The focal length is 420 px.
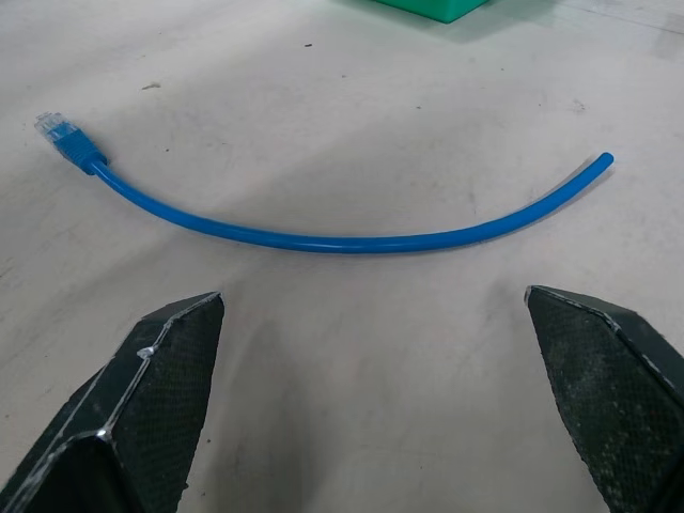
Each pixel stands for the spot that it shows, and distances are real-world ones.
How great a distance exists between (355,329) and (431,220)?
0.044 meters

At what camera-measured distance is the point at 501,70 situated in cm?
18.2

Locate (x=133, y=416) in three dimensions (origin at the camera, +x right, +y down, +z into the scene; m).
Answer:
(-0.029, 0.023, 0.060)

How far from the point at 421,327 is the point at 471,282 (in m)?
0.020

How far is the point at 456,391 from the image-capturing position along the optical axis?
98 millimetres

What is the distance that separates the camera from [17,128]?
6.58 inches

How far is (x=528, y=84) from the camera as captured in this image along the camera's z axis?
174mm

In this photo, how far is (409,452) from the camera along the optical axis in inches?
3.56

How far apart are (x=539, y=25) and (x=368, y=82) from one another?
0.102 metres

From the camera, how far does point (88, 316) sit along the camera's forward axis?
0.114 metres

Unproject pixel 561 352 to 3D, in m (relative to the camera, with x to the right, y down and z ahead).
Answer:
(0.046, 0.019, 0.085)

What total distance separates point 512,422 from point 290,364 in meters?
0.052

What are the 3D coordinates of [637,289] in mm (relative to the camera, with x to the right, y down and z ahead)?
(81, 8, 112)

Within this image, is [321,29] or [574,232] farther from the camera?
[321,29]

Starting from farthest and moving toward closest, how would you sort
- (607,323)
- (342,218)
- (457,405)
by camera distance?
(342,218), (457,405), (607,323)

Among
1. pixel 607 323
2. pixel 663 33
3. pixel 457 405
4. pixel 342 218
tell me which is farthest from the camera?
pixel 663 33

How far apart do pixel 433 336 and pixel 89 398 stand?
76 mm

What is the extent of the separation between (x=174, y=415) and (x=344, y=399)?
0.040 meters

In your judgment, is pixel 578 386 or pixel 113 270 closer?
pixel 578 386

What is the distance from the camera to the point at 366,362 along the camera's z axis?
10.3cm

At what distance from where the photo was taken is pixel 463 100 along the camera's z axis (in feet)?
0.552

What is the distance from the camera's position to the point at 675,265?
0.116 metres

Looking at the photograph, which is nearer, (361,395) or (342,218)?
(361,395)
